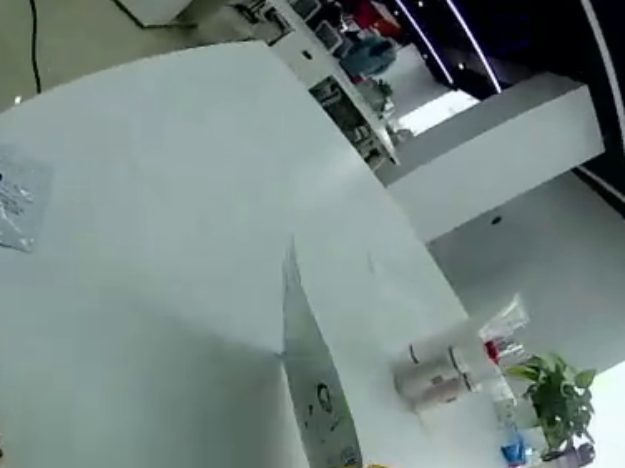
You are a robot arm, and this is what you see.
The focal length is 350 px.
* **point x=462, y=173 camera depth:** 2.62 meters
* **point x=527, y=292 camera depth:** 2.63 meters
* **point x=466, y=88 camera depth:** 5.21 meters
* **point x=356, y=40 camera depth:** 3.59 meters
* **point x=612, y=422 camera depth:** 1.46 meters
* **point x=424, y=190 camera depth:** 2.75 meters
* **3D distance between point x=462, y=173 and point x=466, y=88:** 3.55 meters
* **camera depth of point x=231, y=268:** 0.27 meters
